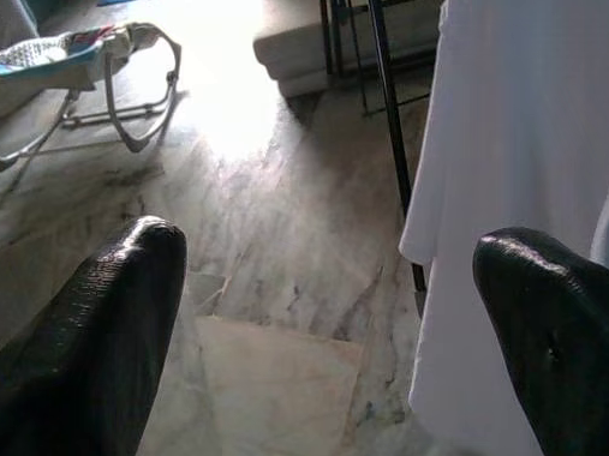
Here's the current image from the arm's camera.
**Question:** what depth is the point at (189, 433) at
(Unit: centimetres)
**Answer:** 80.3

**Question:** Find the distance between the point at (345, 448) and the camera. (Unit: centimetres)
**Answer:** 74.2

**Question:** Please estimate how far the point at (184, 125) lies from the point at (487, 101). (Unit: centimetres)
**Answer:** 120.2

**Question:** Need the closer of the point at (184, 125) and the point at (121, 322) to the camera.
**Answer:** point at (121, 322)

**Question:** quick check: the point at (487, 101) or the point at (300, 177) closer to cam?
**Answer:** point at (487, 101)

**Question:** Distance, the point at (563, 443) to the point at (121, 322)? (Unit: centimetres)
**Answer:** 6.7

